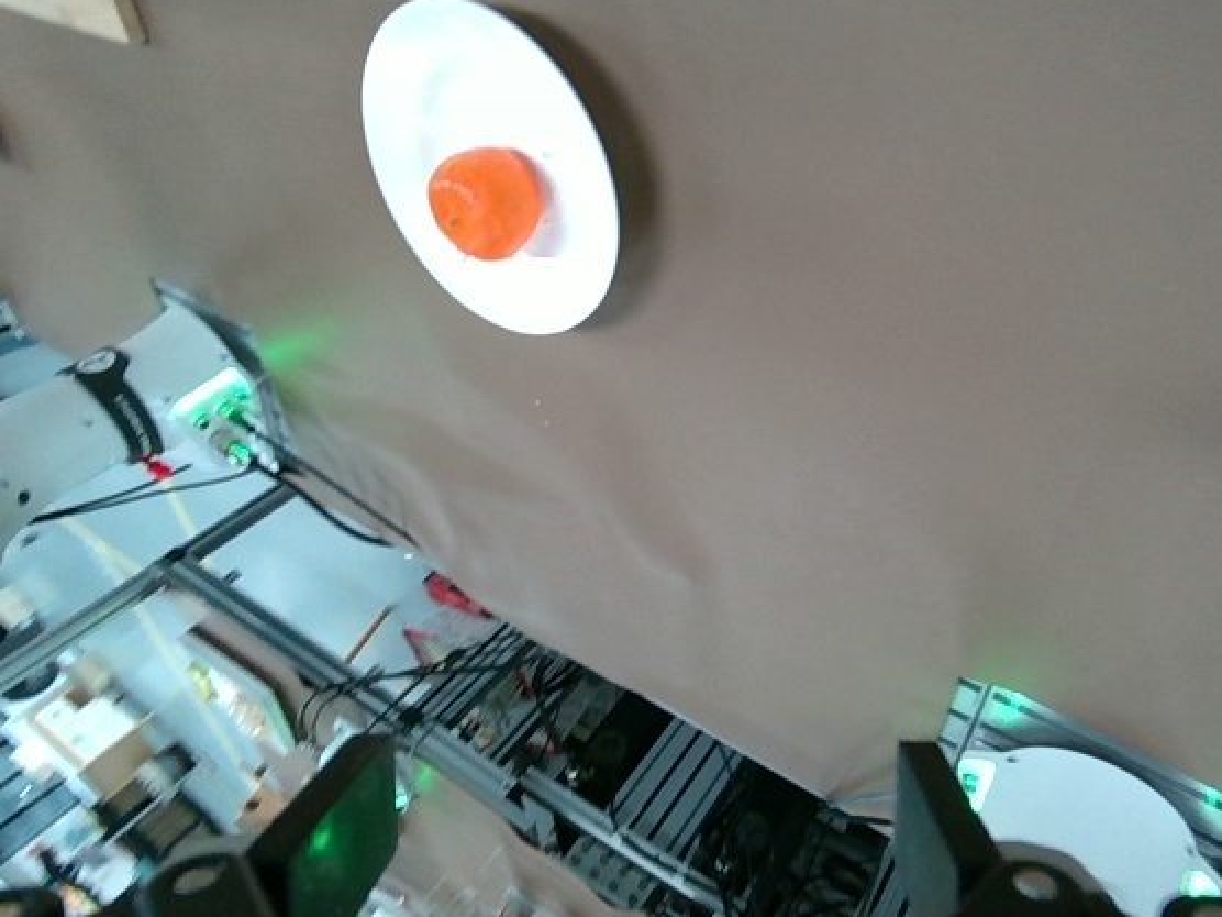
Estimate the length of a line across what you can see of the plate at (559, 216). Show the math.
Actual span ~ 22.4 cm
Opposite edges: (409, 1), (573, 329)
Span in the image = sqrt((573 - 409)**2 + (329 - 1)**2) = 367 px
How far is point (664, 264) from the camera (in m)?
0.564
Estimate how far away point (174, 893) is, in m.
0.102
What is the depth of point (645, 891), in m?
1.408
